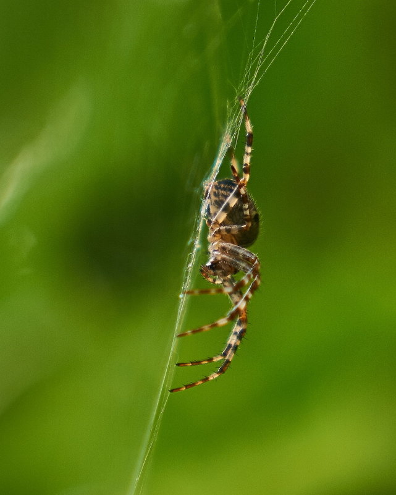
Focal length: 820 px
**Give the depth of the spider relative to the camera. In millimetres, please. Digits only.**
72

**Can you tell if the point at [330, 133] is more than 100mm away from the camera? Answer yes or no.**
No.

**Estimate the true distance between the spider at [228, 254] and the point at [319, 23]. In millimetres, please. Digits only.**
22

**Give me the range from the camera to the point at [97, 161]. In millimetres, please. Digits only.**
70

